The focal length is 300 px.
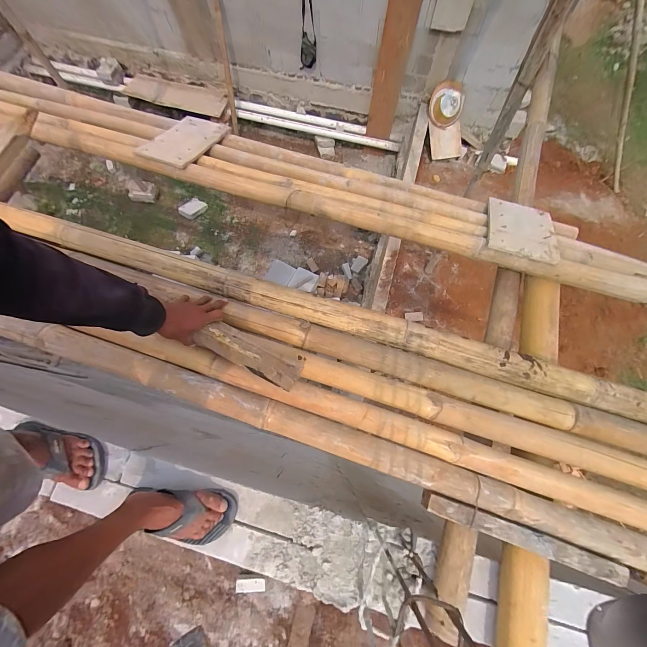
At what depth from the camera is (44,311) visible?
35.0 cm

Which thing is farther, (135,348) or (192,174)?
(192,174)

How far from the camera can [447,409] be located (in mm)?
635

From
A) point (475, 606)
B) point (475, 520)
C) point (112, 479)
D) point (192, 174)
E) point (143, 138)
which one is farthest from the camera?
point (143, 138)

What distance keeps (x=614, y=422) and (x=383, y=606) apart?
0.648m

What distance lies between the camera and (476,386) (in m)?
0.649

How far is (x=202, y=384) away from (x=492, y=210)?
0.891m

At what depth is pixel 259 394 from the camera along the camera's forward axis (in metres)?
0.655

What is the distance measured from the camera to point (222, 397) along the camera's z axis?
2.070 ft

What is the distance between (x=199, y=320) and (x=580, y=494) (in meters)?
0.839

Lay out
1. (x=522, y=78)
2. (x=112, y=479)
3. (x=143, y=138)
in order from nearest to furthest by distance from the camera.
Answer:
(x=112, y=479)
(x=143, y=138)
(x=522, y=78)

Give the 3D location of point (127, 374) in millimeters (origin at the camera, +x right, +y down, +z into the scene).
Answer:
(-424, 111, 650)

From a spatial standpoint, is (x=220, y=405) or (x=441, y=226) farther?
(x=441, y=226)

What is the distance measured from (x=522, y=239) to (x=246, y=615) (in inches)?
110.46

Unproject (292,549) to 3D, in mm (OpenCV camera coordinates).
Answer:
(-69, 511, 681)

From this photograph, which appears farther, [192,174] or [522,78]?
[522,78]

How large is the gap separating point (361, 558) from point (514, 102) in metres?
1.886

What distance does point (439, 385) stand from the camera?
2.164ft

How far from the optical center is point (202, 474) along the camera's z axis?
0.741 m

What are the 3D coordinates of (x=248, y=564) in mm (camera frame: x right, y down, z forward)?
(-166, 536, 670)

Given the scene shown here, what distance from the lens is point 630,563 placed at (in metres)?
0.578

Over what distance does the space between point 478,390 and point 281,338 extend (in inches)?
17.54

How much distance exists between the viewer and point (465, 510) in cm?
58.5
